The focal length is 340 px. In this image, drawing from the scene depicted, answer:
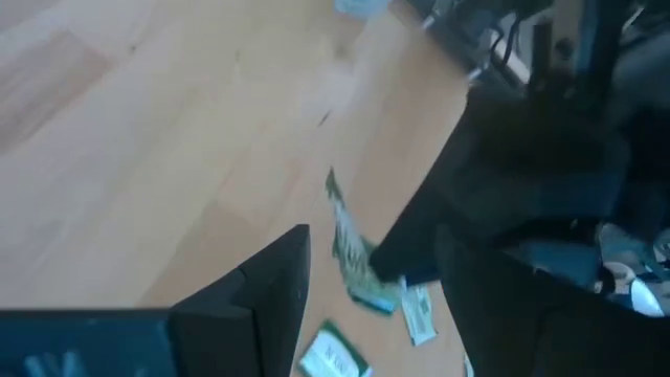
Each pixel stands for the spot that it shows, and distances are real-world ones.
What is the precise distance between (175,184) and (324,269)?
0.386ft

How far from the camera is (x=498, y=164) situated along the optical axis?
121mm

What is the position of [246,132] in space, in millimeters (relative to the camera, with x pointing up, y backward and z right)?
(40, -251, -64)

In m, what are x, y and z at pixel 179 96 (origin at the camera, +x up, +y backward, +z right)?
(0.061, -0.229, -0.104)

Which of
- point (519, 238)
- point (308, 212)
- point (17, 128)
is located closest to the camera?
point (519, 238)

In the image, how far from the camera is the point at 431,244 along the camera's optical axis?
0.119 metres

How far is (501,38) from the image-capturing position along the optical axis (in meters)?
0.494

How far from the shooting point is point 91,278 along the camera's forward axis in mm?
170

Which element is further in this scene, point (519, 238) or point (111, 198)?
point (111, 198)

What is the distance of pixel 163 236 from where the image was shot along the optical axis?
7.70 inches

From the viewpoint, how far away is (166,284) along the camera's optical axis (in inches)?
7.42

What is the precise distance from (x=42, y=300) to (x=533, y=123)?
0.219 metres

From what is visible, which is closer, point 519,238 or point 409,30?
point 519,238

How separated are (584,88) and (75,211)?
0.750 ft

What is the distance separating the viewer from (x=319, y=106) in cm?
30.6

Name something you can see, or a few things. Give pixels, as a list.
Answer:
- held packet (351, 257)

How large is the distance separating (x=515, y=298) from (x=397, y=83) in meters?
0.359

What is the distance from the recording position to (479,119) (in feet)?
0.427
